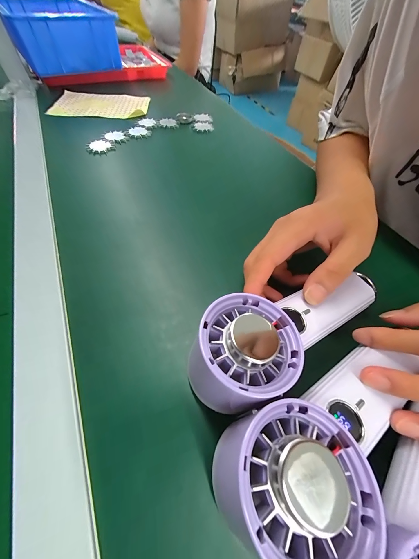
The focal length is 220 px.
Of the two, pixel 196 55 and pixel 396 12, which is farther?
pixel 196 55

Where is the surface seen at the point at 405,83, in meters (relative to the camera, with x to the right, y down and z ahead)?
(0.176, -0.176, 0.193)

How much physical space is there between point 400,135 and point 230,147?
471 millimetres

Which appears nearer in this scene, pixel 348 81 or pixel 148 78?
pixel 348 81

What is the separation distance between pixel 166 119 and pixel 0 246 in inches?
26.18

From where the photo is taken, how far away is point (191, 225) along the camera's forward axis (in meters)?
0.813

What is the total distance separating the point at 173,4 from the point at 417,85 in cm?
92.2

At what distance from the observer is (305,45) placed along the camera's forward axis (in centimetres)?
165.4

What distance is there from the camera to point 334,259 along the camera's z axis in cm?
16.9

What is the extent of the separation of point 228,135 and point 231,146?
37 millimetres

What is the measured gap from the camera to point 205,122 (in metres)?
0.441

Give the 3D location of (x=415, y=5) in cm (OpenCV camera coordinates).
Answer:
(15.7, -20.9, 16.5)

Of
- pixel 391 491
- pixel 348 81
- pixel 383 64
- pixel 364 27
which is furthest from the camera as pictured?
pixel 348 81

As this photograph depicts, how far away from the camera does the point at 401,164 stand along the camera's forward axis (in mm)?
249

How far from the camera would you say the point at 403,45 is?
0.180 m

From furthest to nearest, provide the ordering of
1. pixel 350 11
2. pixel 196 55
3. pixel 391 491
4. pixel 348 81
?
1. pixel 196 55
2. pixel 350 11
3. pixel 348 81
4. pixel 391 491

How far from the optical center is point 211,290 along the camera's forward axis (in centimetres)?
101.1

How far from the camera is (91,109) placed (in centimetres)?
42.6

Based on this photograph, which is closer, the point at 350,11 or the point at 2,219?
the point at 350,11

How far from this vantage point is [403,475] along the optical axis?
12.0 cm

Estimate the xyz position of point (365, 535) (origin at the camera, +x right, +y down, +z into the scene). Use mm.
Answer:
(64, 105, 88)

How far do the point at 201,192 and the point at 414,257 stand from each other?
1.920ft

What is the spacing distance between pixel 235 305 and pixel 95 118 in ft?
1.598
